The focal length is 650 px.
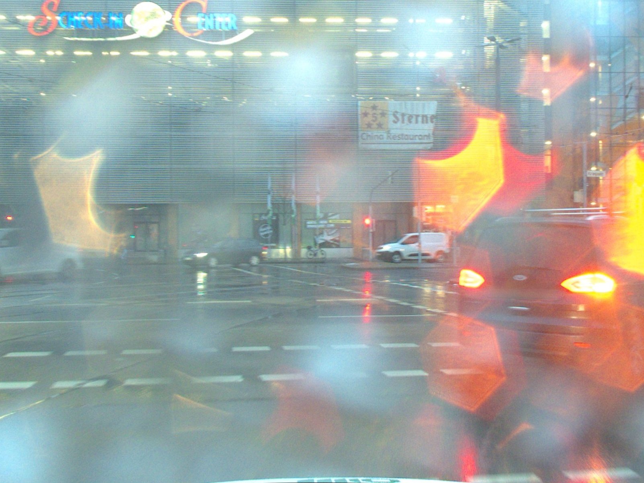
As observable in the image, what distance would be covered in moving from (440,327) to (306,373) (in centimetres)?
153

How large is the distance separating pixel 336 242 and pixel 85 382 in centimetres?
5055

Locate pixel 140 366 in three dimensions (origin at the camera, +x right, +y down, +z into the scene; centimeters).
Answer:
(-210, 137, 751)

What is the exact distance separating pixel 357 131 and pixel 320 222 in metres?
8.48

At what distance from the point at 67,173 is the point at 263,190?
16.7m

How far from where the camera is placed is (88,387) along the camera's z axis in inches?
256

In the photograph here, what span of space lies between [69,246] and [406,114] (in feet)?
124

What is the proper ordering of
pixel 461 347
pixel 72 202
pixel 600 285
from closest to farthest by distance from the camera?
pixel 600 285, pixel 461 347, pixel 72 202

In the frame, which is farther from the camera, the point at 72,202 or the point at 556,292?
the point at 72,202

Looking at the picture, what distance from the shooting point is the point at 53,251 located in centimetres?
2408

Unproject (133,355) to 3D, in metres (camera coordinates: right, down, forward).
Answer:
(-2.38, 1.38, 8.21)

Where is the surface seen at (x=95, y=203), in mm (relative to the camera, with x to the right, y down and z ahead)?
(-19368, -3048, 55236)

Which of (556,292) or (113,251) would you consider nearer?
(556,292)

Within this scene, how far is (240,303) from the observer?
14435 millimetres

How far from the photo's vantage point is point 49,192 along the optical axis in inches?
2174

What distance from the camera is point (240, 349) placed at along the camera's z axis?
8.56m

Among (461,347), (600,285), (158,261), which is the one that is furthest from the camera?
(158,261)

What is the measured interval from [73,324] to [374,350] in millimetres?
5518

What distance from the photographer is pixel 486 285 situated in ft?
22.8

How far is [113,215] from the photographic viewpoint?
5594 cm

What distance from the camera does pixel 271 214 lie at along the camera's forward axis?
54225 mm

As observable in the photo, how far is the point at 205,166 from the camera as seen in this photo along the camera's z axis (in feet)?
183

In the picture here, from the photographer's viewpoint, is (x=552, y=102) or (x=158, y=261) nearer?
(x=158, y=261)
